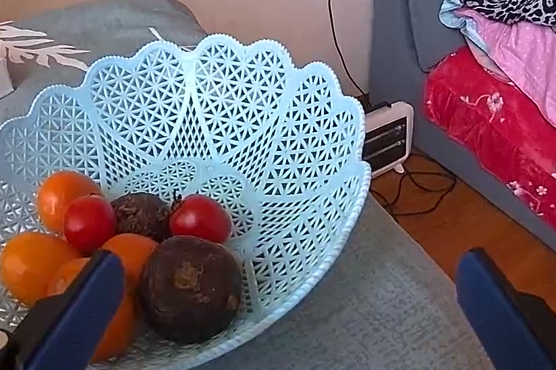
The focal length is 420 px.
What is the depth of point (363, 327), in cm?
16.0
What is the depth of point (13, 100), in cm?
34.9
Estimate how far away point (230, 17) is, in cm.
128.1
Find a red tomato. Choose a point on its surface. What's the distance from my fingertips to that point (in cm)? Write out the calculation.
Where the fingertips would meet: at (289, 252), depth ≈ 12.9 cm
Red tomato: at (198, 218), depth ≈ 18.6 cm
Ahead = object depth - fingertip depth = 18.6 - 12.9 = 5.7 cm
Right of the fingertips ≈ -4.1 cm
Down from the fingertips ≈ 0.0 cm
Distance = √(ahead² + right² + down²) = √(5.7² + (-4.1)² + 0.0²) = 7.0 cm
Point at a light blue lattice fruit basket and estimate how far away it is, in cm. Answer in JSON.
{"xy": [225, 120], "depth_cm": 26.2}
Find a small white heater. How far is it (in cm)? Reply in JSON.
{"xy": [390, 126], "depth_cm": 131.8}
